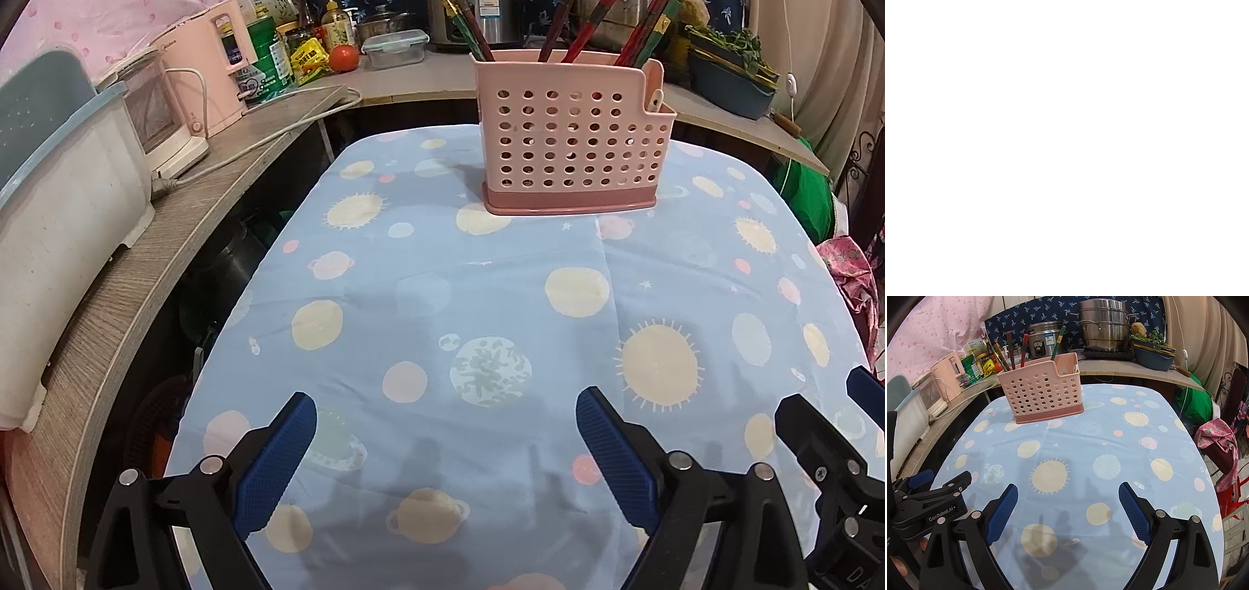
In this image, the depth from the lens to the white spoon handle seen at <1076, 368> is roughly 28.9 cm.
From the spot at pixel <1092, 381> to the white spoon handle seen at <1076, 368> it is 27.5 cm.
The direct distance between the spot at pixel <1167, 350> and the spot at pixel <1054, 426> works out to 62.6 cm.
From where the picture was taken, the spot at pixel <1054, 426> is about 31.8 cm away.
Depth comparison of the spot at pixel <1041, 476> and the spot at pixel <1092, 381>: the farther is the spot at pixel <1092, 381>.
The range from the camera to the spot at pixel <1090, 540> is 15.3 cm.
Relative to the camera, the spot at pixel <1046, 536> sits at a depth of 16.5 cm.
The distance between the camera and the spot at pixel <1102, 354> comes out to 58.6 cm.
